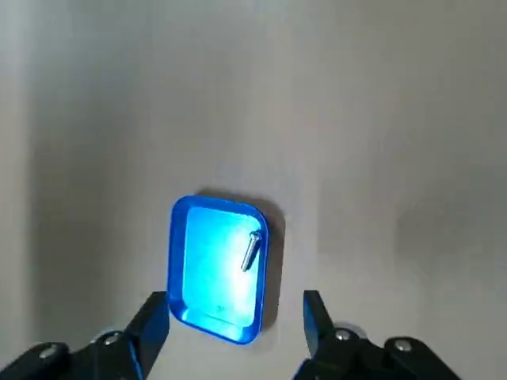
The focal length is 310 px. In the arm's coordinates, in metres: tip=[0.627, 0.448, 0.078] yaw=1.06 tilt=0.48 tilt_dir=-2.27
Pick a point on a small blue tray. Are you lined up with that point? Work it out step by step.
Small blue tray: at (207, 269)
Where the gripper would land: (291, 262)
Offset right in the picture: about -0.069 m
Offset up in the picture: about -0.011 m
Picture right, in the arm's axes = (cos(yaw), sin(yaw)) = (cos(1.06), sin(1.06)) = (0.489, 0.872)
Picture up, in the arm's axes = (-sin(yaw), cos(yaw)) = (-0.872, 0.489)
Move = offset right * picture right + offset up * picture up = -0.069 * (0.489, 0.872) + (-0.011) * (-0.872, 0.489) = (-0.024, -0.066) m
New position = tip + move = (0.627, 0.448) + (-0.024, -0.066) = (0.603, 0.382) m
Length of the move = sqrt((-0.024)^2 + (-0.066)^2) = 0.070 m
Lined up (within 0.02 m)? 0.070 >= 0.02, so no
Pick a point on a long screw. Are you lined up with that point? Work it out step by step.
Long screw: at (251, 251)
Where the gripper would land: (291, 262)
Offset right in the picture: about -0.027 m
Offset up in the picture: about 0.009 m
Picture right, in the arm's axes = (cos(yaw), sin(yaw)) = (cos(1.06), sin(1.06)) = (0.489, 0.872)
Picture up, in the arm's axes = (-sin(yaw), cos(yaw)) = (-0.872, 0.489)
Move = offset right * picture right + offset up * picture up = -0.027 * (0.489, 0.872) + 0.009 * (-0.872, 0.489) = (-0.021, -0.019) m
New position = tip + move = (0.627, 0.448) + (-0.021, -0.019) = (0.606, 0.429) m
Length of the move = sqrt((-0.021)^2 + (-0.019)^2) = 0.028 m
Lined up (within 0.02 m)? 0.028 >= 0.02, so no
